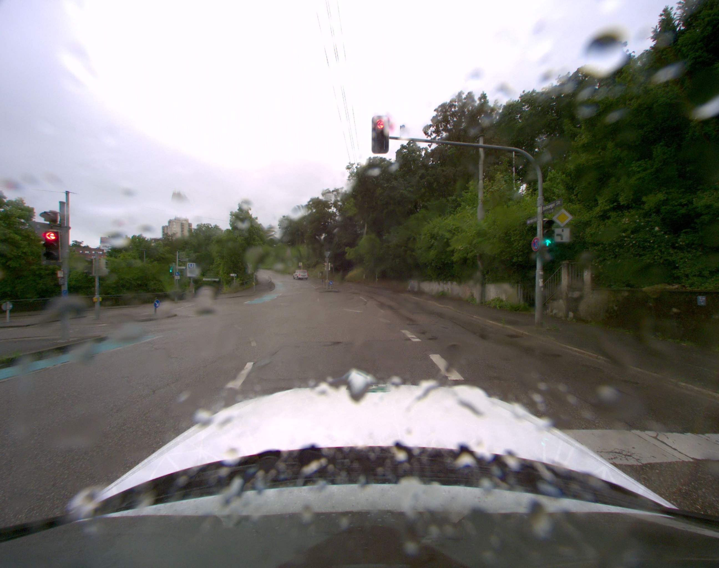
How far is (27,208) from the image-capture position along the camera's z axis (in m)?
22.6

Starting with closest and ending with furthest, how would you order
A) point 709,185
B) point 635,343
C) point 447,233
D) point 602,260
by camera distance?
1. point 635,343
2. point 709,185
3. point 602,260
4. point 447,233

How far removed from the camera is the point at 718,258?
579 cm

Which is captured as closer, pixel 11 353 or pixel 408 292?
pixel 11 353

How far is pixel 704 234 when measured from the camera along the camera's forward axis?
5968 mm

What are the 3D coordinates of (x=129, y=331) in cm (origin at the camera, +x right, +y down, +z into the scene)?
(-863, 177, 988)

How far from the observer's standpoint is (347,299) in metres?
20.0

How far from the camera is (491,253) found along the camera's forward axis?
1290 centimetres

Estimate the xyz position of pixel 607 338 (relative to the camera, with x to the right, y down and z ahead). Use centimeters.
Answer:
(589, 135, 653)

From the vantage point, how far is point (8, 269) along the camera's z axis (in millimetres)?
20852

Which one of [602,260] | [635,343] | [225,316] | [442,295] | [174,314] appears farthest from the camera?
[442,295]

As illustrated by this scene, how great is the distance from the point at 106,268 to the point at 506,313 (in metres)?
19.8

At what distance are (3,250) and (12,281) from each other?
10.3 feet

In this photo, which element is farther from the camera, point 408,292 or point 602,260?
point 408,292

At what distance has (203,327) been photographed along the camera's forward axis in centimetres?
996

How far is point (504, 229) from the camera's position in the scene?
12033mm

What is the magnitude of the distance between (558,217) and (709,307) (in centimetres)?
376

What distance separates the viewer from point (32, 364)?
227 inches

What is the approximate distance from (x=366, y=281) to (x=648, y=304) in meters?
34.6

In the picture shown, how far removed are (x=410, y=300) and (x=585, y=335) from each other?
12.1 m

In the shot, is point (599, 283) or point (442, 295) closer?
point (599, 283)

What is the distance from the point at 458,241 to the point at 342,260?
38.9 metres

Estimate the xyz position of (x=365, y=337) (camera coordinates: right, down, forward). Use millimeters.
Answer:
(21, 1468, 7207)
